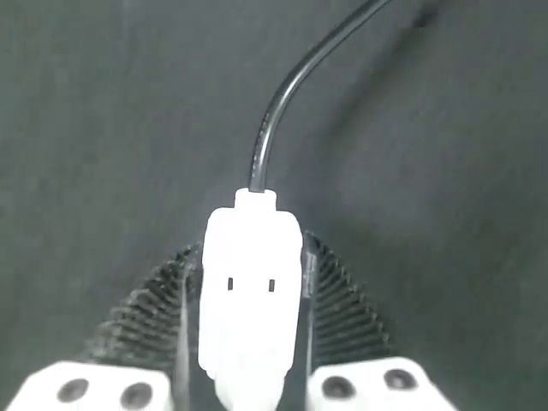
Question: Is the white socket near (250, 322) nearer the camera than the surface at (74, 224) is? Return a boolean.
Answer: True

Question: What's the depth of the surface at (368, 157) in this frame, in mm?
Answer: About 174mm

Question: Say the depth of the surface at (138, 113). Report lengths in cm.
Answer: About 16cm

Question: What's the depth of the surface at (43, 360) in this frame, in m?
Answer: About 0.16m

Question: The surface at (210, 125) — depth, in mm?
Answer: About 167mm

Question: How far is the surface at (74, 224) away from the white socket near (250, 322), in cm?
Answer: About 9cm

